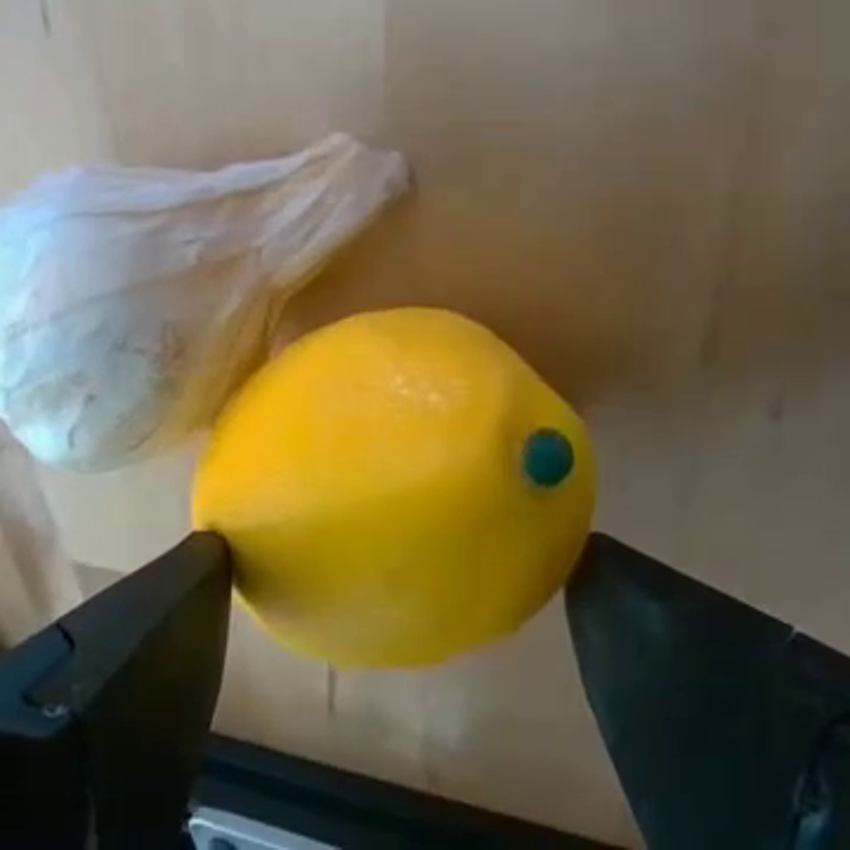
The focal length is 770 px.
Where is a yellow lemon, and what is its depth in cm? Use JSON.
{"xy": [395, 473], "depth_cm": 9.1}
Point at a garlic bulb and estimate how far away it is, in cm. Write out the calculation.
Location: (123, 279)
Edges: (77, 171), (261, 347)
Span in the image = √((261 − 77)² + (347 − 171)²) = 255 px
Physical span ≈ 3.5 cm
Distance from the camera = focal length × physical span / span in the image = 770 × 3.5 / 255 = 10.6 cm
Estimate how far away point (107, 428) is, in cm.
10.8
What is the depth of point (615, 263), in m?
0.110
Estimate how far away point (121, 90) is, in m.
0.121
